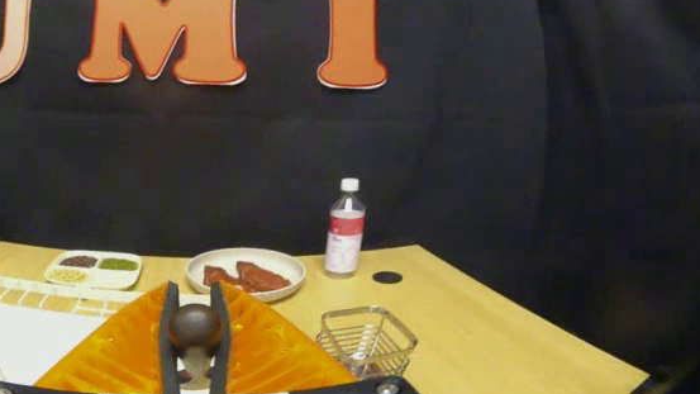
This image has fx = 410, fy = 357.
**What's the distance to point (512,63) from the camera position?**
91.5 centimeters

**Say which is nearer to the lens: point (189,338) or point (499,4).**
Point (189,338)

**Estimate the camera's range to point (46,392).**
6.1 centimeters

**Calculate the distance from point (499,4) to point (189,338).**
103.5 centimeters

